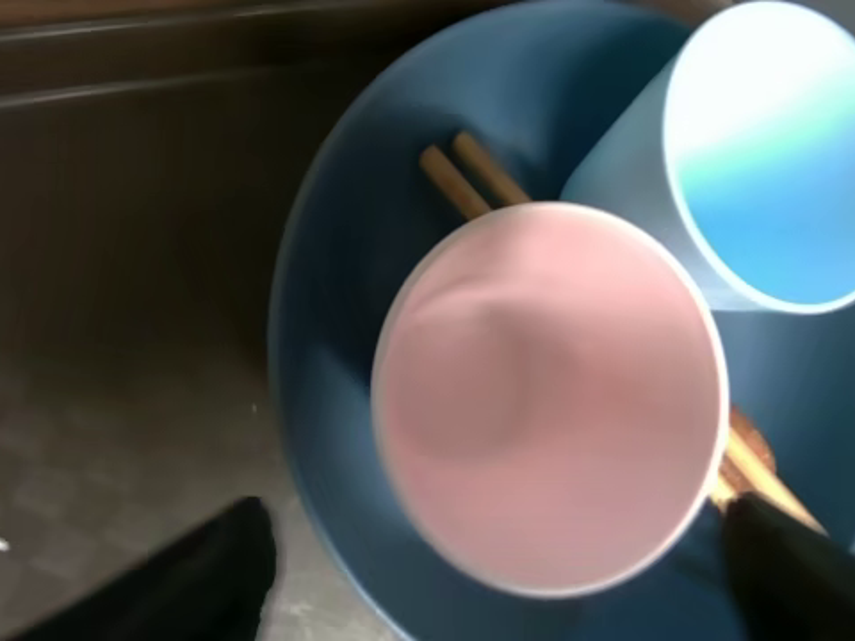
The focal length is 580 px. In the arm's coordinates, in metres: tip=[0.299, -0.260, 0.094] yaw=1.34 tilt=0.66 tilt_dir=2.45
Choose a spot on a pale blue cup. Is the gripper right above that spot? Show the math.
Pale blue cup: pixel (749, 161)
Spot straight below the gripper: (456, 503)
Gap right in the picture ≈ 0.102 m
Gap up in the picture ≈ 0.096 m
Picture right, in the arm's axes = (cos(yaw), sin(yaw)) = (cos(1.34), sin(1.34)) = (0.229, 0.973)
Picture up, in the arm's axes = (-sin(yaw), cos(yaw)) = (-0.973, 0.229)
Move = gap right · picture right + gap up · picture up = 0.102 · (0.229, 0.973) + 0.096 · (-0.973, 0.229) = (-0.070, 0.121) m
Goal = tip + move = (0.299, -0.260) + (-0.070, 0.121) = (0.229, -0.139) m
Distance to move = √((-0.070)² + 0.121²) = 0.140 m
Lined up (within 0.02 m)? 0.140 ≥ 0.02, so no
